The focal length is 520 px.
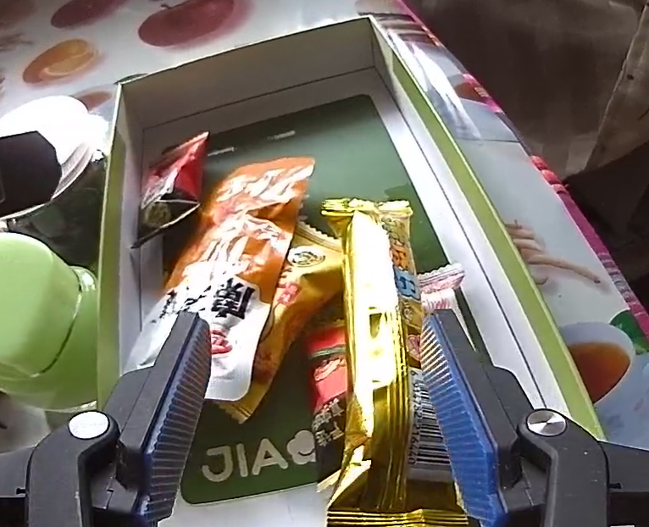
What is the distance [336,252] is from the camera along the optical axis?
0.677 ft

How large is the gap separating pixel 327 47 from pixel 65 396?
0.220 m

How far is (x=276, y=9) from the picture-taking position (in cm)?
35.5

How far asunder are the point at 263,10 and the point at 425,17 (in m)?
0.283

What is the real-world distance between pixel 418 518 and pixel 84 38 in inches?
17.39

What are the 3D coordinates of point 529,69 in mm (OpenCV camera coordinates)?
(227, -205, 510)

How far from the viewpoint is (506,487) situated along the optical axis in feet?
0.242

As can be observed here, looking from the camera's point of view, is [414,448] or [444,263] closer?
[414,448]

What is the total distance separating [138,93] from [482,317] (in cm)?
21.3

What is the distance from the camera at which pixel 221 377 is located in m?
0.164

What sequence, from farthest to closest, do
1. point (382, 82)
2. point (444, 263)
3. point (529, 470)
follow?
point (382, 82) > point (444, 263) > point (529, 470)

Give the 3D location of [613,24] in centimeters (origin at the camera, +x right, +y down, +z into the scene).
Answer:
(30.9, -23.9, 44.6)

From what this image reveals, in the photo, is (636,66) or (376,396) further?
(636,66)

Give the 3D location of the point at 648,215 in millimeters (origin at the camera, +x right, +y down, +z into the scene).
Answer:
(401, -46, 556)

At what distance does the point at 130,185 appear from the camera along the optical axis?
24.4cm

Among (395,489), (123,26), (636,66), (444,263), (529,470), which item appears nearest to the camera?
(529,470)

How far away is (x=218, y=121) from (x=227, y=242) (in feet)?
0.349

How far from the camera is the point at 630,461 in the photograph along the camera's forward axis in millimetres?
75

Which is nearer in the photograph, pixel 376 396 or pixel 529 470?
pixel 529 470

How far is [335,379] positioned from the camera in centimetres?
16.5

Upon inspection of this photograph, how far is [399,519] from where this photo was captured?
11.6cm

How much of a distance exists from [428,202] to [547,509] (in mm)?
174

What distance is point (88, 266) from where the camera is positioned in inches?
9.36
